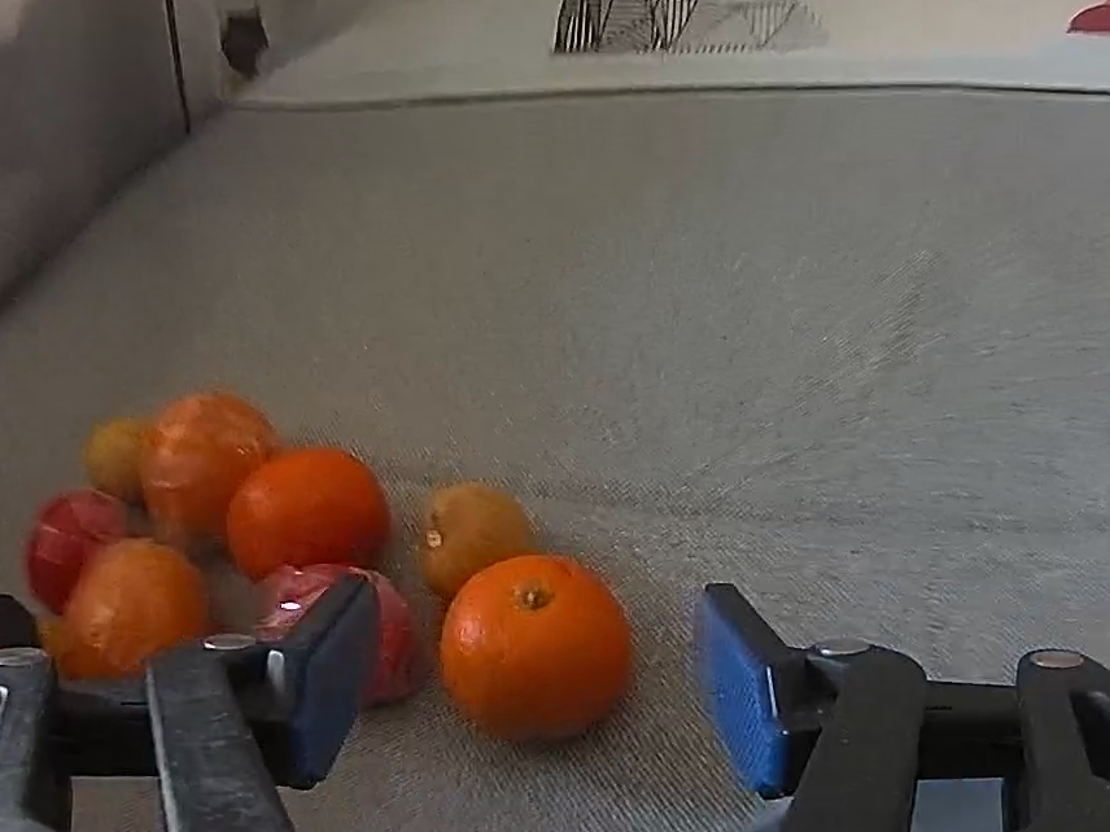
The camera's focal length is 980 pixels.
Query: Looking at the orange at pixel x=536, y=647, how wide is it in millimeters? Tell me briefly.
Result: Probably around 37 mm.
